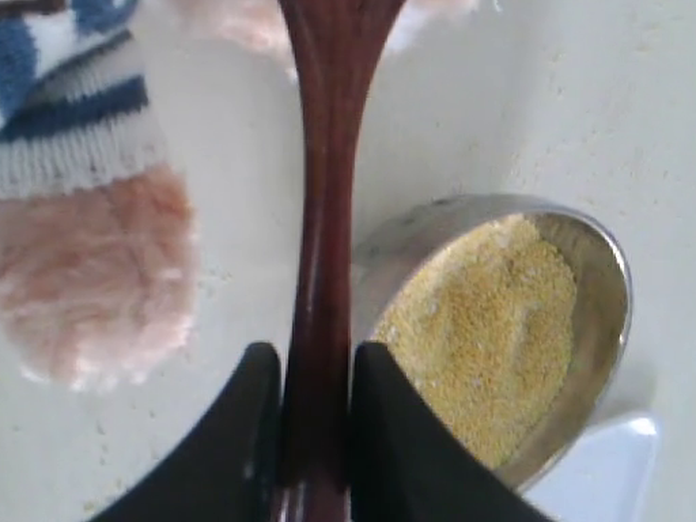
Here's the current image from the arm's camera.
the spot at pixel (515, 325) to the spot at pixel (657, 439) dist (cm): 23.3
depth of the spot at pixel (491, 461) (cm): 29.7
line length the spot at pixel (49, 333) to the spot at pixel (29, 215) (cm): 2.4
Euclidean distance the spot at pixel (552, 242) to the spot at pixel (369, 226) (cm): 7.7
